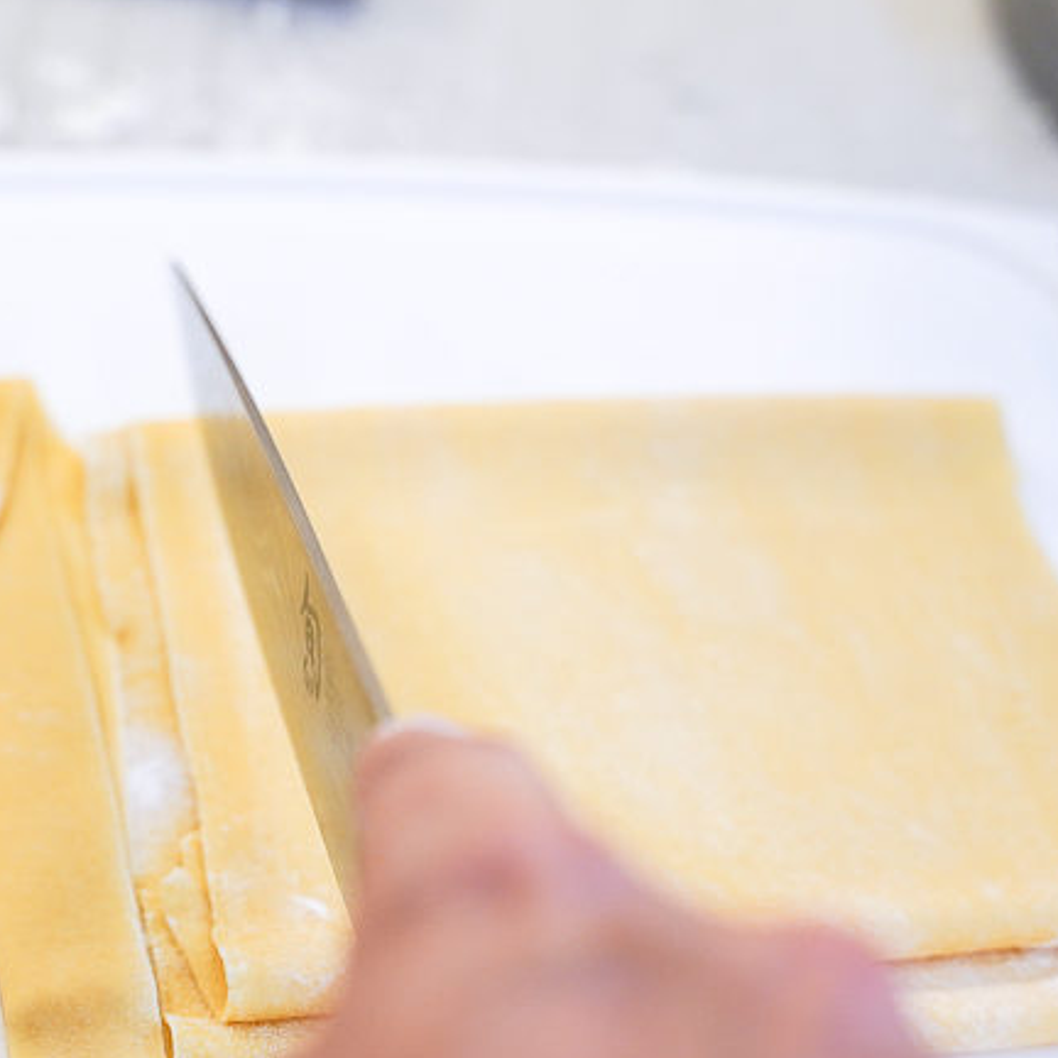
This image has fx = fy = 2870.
(1) For this image, determine the depth of the yellow pasta dough at x=802, y=689. Tell me briefly.
Solution: About 476mm from the camera.
(2) How long would a straight line from the yellow pasta dough at x=802, y=689 to the chef's knife at x=287, y=591 be? Tell me briefly.
Solution: 101mm or so.
